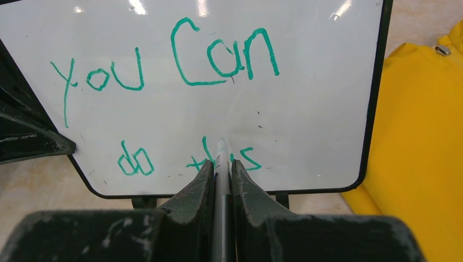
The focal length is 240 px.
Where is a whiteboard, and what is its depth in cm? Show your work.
Position in the image: (159, 76)
Opposite edges: (38, 98), (369, 98)
Size in pixels = 369 - 38 = 331 px
Real size ≈ 29.4 cm
Distance = focal length * real size / size in pixels = 240 * 29.4 / 331 = 21.3 cm
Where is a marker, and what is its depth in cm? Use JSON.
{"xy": [222, 250], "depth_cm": 8.0}
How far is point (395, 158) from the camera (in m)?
0.221
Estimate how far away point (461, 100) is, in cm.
24.5
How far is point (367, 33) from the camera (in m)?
0.160
